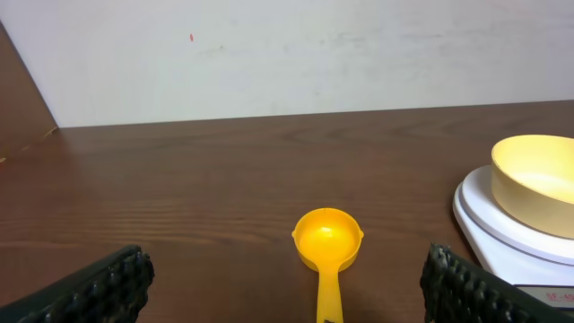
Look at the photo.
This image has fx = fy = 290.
Input: hey, in this photo is the scale @ 526,256 on the left or right side of the yellow scoop @ 327,234?
Output: right
Input: Looking at this image, if the gripper moves 10 centimetres forward, will the fingertips stop short of the yellow scoop @ 327,234?
Output: Yep.
